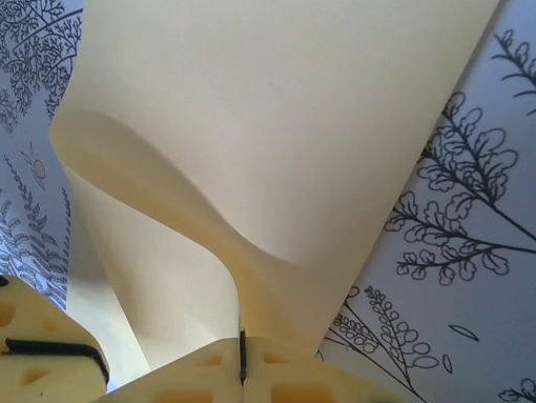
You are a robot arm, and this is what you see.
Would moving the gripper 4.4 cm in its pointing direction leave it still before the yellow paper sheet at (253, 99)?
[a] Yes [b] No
b
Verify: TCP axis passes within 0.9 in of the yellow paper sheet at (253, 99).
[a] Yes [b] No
b
